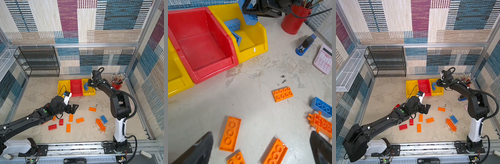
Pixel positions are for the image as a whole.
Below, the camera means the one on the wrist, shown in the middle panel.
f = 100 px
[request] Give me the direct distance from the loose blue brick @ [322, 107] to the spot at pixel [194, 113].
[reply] 0.357 meters.
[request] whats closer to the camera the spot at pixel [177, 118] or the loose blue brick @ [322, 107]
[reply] The spot at pixel [177, 118].
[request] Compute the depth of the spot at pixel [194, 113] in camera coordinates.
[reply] 0.253 meters.
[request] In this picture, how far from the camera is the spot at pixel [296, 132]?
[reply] 0.267 meters.
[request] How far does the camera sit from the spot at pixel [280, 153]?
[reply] 0.235 meters.
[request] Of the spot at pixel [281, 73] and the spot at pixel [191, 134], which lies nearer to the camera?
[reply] The spot at pixel [191, 134].
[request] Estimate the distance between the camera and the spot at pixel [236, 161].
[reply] 0.217 meters.
